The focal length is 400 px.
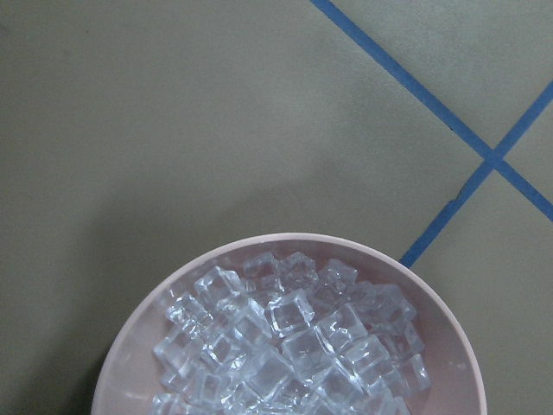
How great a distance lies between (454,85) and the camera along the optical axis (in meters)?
0.308

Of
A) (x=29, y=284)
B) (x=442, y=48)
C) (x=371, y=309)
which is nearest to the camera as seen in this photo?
(x=371, y=309)

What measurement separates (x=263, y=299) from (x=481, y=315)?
179 mm

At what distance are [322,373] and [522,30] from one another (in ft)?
0.978

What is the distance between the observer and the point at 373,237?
11.94 inches

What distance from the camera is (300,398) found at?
0.786 feet

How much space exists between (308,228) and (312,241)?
0.093m

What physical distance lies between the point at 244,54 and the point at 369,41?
96mm

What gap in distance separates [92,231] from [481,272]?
0.294m

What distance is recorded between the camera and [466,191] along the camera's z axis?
30.8 cm

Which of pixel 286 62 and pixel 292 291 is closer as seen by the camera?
pixel 292 291

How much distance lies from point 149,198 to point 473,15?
28.5cm

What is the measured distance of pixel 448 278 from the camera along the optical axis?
308 millimetres

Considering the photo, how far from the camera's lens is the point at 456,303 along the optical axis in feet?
1.011

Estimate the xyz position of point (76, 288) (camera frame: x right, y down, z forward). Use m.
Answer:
(-0.145, 0.059, 0.288)

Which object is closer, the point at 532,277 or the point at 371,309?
the point at 371,309

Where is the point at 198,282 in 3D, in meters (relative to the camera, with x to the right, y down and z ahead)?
(-0.048, 0.046, 0.241)

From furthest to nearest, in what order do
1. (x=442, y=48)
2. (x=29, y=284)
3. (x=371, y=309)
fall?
(x=442, y=48) > (x=29, y=284) > (x=371, y=309)

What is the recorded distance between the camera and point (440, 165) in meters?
0.307

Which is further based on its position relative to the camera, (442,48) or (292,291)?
(442,48)

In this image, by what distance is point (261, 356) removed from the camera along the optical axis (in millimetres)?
243

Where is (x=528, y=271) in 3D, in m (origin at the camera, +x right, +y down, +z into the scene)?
(0.196, 0.051, 0.312)

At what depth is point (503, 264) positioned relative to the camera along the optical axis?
12.22 inches
